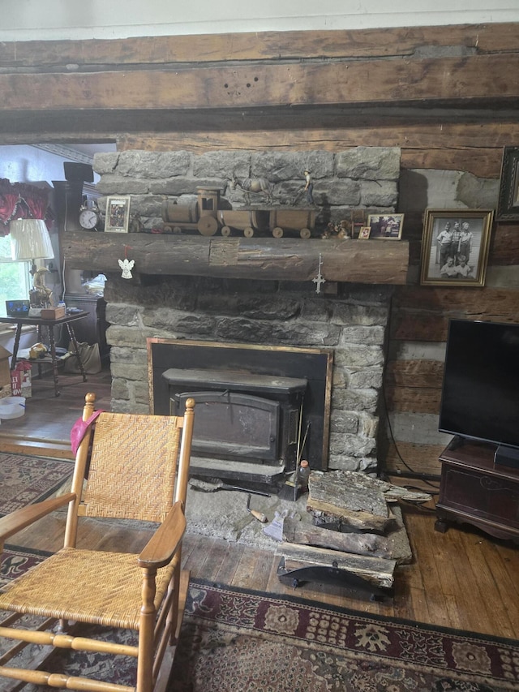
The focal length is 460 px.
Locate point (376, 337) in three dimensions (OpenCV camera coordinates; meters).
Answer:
(0.63, -0.04, 2.48)

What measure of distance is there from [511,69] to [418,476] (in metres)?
2.22

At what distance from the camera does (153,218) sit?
2.62 m

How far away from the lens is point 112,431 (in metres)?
1.76

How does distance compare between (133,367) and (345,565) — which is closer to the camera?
(345,565)

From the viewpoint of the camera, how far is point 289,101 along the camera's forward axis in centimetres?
237

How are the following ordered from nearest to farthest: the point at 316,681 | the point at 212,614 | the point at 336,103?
the point at 316,681 → the point at 212,614 → the point at 336,103

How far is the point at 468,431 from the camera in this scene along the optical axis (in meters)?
2.36

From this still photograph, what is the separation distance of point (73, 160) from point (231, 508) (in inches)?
188

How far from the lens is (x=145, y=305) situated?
2.72 meters

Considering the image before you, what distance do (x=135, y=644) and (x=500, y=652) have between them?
132 cm

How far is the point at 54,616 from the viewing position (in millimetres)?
1288

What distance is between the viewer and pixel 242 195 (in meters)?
2.53

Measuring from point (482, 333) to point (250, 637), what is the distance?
5.54ft

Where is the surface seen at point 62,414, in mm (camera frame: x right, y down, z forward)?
(-1599, 554, 3752)

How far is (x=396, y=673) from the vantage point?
1572 mm

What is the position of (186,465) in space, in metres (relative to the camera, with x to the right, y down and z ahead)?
(-0.26, 0.43, 1.66)

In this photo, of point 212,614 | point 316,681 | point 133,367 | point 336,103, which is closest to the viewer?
point 316,681

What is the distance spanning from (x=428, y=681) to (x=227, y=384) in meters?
1.53

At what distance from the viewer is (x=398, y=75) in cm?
227

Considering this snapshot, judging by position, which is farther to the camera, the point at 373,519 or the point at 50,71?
the point at 50,71

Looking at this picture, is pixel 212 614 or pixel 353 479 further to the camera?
pixel 353 479

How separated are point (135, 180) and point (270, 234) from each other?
0.87m
